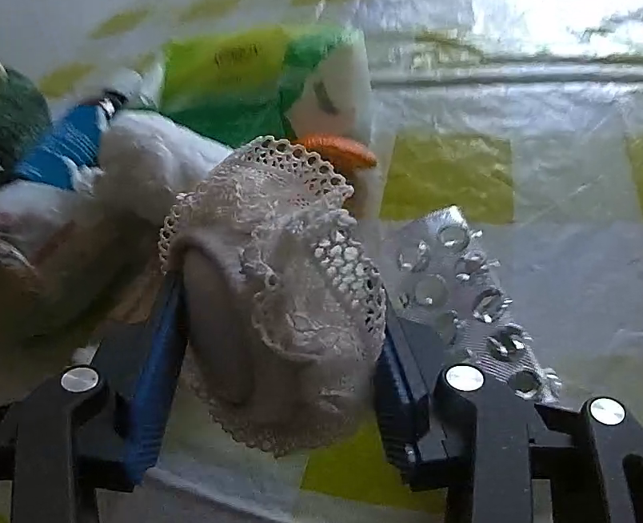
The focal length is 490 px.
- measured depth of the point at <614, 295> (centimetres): 15.3
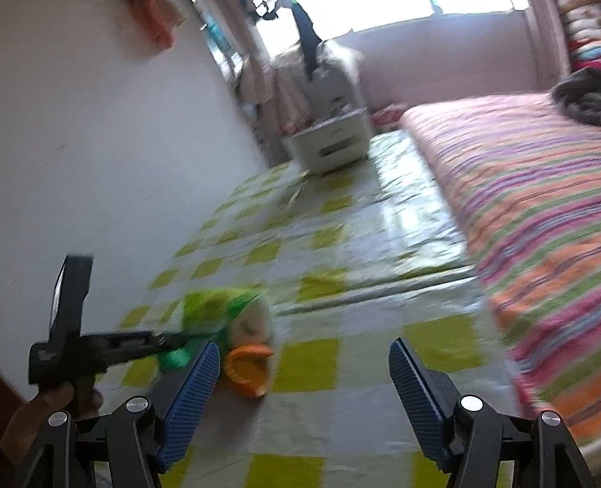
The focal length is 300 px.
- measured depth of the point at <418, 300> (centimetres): 24.7
